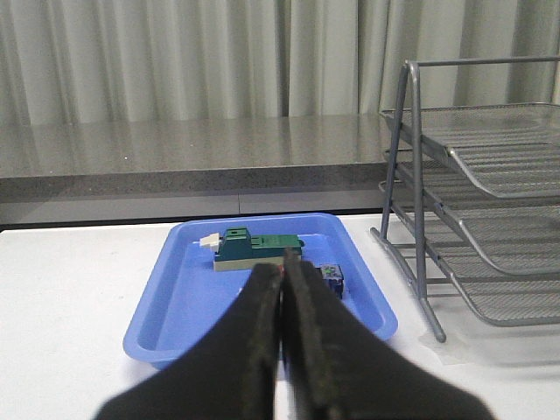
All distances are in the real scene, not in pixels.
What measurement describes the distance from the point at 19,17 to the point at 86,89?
0.24 m

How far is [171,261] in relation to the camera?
22.54 inches

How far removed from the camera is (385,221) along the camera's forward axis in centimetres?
62.8

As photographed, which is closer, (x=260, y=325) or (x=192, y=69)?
(x=260, y=325)

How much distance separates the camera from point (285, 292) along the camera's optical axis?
11.2cm

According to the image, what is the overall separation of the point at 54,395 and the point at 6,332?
13.4cm

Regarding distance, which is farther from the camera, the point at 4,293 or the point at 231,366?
the point at 4,293

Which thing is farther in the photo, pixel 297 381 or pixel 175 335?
pixel 175 335

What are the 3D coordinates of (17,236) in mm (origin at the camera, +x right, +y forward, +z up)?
(-440, 722, -77)

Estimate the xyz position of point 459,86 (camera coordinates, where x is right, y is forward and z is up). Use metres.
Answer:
(0.544, 1.313, 0.318)

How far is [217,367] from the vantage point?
0.226ft

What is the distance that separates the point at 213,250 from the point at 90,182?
29.6 cm

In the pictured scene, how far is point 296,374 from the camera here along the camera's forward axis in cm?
8.7

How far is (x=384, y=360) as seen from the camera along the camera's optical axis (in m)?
0.07

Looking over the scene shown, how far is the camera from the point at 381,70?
1.26 metres

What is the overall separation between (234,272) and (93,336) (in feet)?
0.60

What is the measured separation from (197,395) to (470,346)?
430 mm

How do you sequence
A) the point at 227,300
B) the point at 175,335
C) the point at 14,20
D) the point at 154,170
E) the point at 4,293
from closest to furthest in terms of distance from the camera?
the point at 175,335
the point at 227,300
the point at 4,293
the point at 154,170
the point at 14,20

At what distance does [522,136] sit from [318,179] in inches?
12.30

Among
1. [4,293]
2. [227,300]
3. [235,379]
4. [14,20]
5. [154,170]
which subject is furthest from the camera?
[14,20]

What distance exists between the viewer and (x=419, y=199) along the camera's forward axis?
0.46m

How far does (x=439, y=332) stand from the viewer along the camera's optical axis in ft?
1.41

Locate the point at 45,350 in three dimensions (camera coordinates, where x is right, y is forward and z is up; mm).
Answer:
(-240, 441, -163)
